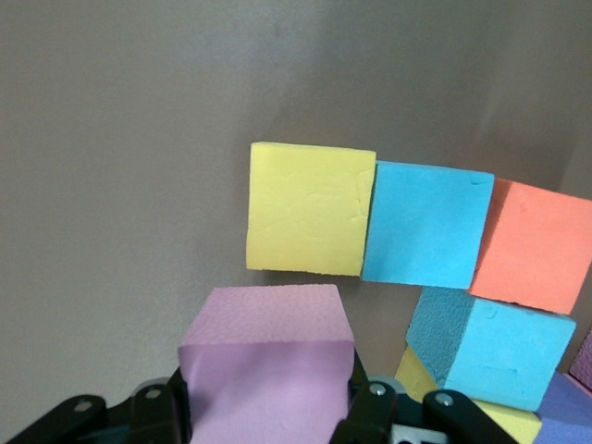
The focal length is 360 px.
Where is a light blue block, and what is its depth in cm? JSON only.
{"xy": [425, 225], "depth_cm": 17.5}
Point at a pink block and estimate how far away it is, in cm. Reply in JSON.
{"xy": [269, 362], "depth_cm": 11.5}
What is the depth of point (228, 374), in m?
0.115
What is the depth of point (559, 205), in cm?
17.6
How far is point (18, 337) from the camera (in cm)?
24.8
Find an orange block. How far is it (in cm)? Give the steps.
Position in the image: (536, 244)
Endpoints: (522, 306), (551, 191)
Size in the image = sqrt((551 - 522)**2 + (306 - 191)**2) = 119 px
Actual size ~ 6.1 cm
Distance = focal length * actual size / size in the image = 360 * 6.1 / 119 = 18.5 cm
